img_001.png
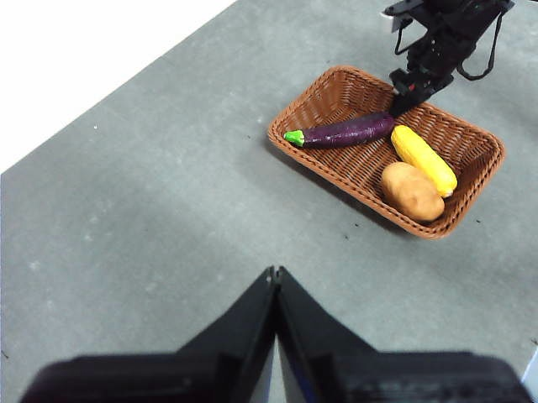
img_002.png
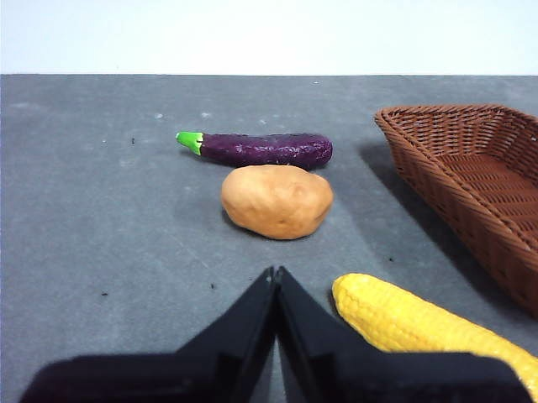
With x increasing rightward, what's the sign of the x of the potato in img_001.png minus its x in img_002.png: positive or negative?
positive
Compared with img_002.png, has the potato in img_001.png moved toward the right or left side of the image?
right
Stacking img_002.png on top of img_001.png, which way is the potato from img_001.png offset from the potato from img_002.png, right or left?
right
